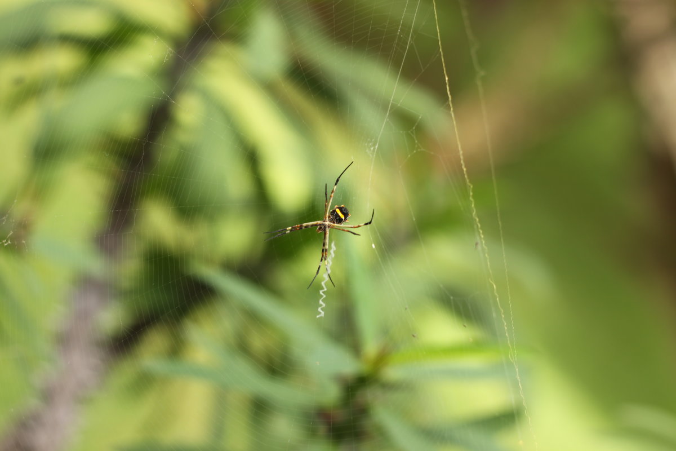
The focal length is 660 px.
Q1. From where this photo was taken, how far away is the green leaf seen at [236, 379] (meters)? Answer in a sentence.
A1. Seen from the camera, the green leaf seen at [236, 379] lies at a depth of 0.269 m.

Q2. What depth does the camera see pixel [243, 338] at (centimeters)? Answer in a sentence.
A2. From the viewpoint of this photo, pixel [243, 338] is 32.4 cm away.

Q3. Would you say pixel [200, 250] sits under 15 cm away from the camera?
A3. no

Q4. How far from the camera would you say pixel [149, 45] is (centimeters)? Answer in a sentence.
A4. The camera is separated from pixel [149, 45] by 27.7 cm.

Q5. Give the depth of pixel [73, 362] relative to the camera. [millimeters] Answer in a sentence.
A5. The estimated depth of pixel [73, 362] from the camera is 300 mm.

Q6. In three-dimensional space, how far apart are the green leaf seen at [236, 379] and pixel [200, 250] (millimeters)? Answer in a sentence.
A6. A straight line from the green leaf seen at [236, 379] to pixel [200, 250] would be 71 mm long.

